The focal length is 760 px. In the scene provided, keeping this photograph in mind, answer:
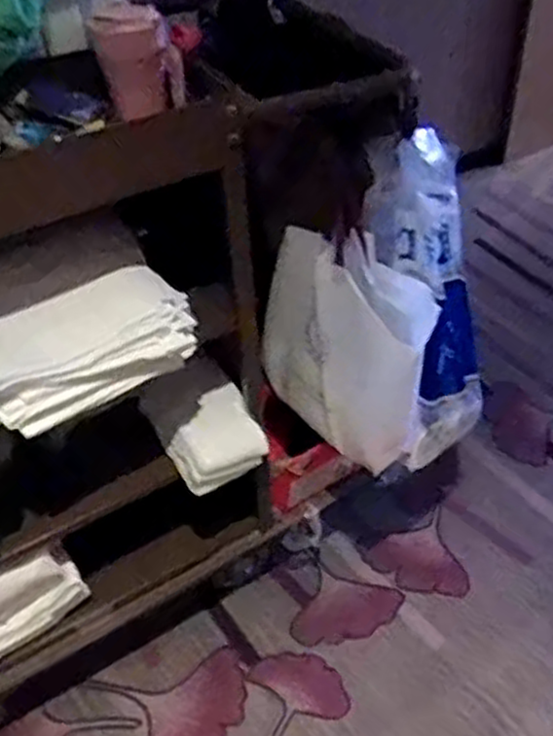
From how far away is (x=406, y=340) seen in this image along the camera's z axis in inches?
45.18

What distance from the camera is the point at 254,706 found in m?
1.453

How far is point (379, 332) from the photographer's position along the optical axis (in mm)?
1160

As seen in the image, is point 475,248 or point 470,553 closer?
point 470,553

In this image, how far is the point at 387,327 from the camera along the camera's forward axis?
1.150 meters

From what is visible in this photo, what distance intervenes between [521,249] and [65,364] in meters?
1.904

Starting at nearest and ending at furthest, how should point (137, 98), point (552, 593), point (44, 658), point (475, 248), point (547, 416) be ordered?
point (137, 98) → point (44, 658) → point (552, 593) → point (547, 416) → point (475, 248)

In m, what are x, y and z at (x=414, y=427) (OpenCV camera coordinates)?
(0.241, 0.104, 1.310)

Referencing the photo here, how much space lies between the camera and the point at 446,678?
1.468m

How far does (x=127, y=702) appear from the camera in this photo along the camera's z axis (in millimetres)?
1480

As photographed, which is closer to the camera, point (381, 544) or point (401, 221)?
point (401, 221)

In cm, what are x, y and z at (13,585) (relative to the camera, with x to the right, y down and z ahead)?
(-42.2, 35.5, 125.7)

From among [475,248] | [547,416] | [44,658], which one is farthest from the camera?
[475,248]

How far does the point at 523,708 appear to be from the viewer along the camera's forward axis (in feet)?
4.621

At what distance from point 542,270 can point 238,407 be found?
158.7 cm

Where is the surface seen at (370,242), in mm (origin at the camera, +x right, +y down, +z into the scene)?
(147, -192, 1192)

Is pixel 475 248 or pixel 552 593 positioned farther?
pixel 475 248

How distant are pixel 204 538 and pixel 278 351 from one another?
414 mm

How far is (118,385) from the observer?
104.3 cm

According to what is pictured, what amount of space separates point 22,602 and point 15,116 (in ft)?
2.477

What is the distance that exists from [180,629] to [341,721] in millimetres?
396

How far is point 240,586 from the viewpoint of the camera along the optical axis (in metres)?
1.588

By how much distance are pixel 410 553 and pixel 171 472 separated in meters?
0.648
